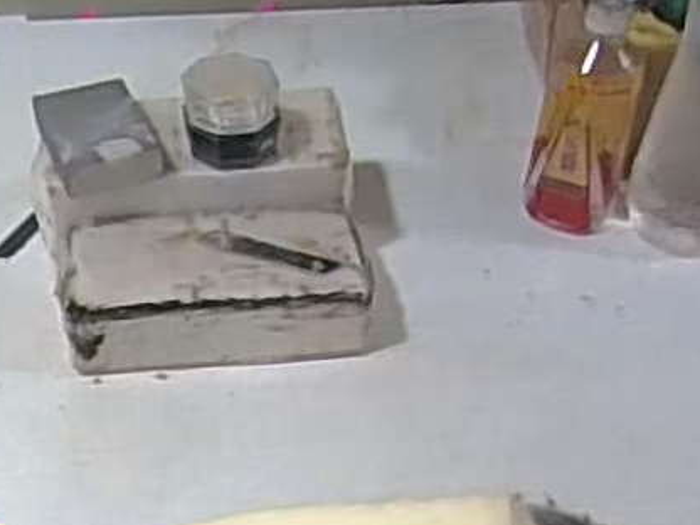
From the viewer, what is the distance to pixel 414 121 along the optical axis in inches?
42.51

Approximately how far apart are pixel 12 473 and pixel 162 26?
611mm

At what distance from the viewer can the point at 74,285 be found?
0.785m

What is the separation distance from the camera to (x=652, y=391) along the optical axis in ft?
2.711

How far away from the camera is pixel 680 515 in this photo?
29.13 inches

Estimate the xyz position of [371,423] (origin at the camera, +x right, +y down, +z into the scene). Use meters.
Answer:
(0.013, 0.107, 0.793)

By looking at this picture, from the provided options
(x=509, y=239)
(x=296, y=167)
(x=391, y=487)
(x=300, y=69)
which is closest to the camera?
(x=391, y=487)

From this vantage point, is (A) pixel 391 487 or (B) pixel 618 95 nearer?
(A) pixel 391 487

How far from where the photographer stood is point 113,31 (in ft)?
3.929

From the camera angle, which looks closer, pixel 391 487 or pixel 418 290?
pixel 391 487

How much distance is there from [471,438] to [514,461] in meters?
0.034

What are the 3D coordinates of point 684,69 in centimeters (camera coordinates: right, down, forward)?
(23.3, -13.6, 86.6)

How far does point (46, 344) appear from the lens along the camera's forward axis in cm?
81.9

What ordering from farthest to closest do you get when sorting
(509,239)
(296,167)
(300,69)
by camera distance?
(300,69) → (509,239) → (296,167)

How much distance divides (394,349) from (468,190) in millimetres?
216

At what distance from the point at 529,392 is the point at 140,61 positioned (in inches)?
20.94

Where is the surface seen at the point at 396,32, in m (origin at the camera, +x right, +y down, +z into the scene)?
(0.043, -0.225, 1.176)

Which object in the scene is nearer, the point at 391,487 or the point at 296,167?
the point at 391,487

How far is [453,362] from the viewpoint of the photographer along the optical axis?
2.737 ft

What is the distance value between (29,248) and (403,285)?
0.942 feet

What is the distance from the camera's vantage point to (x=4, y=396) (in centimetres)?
78.0

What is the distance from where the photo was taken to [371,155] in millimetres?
1046

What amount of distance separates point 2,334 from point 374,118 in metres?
0.412
